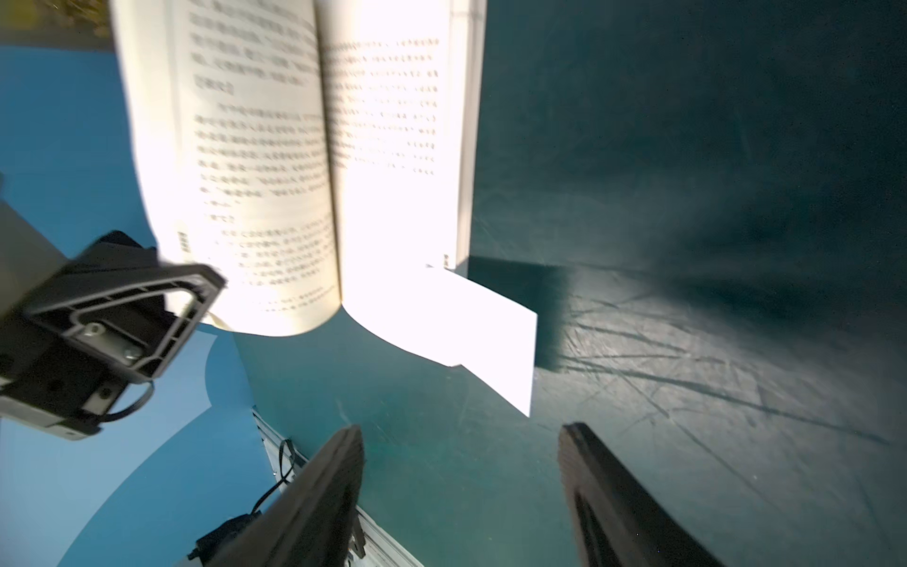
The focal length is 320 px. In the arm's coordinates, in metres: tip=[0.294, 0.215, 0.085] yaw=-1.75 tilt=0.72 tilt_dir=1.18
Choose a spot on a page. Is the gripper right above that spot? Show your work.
Page: at (218, 62)
Spot straight below the gripper: (565, 352)
Offset right in the image ≈ -0.139 m
Offset up in the image ≈ 0.116 m
Image right, in the arm's axes = (cos(yaw), sin(yaw)) = (cos(-1.75), sin(-1.75)) = (-0.178, -0.984)
Image up, in the arm's axes = (-sin(yaw), cos(yaw)) = (0.984, -0.178)
Move = offset right × image right + offset up × image up = -0.139 × (-0.178, -0.984) + 0.116 × (0.984, -0.178) = (0.139, 0.116) m
Target = tip + move = (0.294, 0.215) + (0.139, 0.116) = (0.433, 0.331) m
Length of the move = √(0.139² + 0.116²) = 0.181 m
Lined up (within 0.02 m)? 0.181 ≥ 0.02, so no
